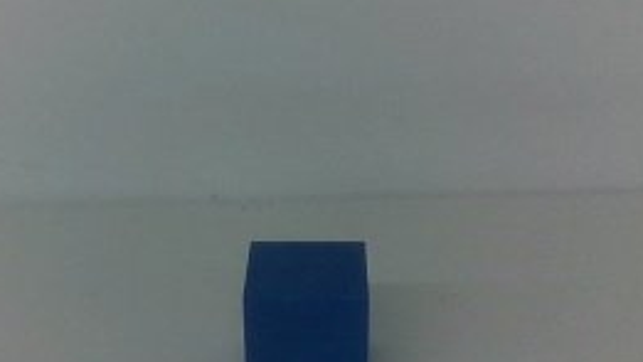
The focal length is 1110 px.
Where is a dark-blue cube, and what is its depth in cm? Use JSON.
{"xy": [306, 321], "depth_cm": 43.6}
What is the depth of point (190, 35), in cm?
59.5
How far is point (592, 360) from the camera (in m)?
0.474
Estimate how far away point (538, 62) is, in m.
0.595
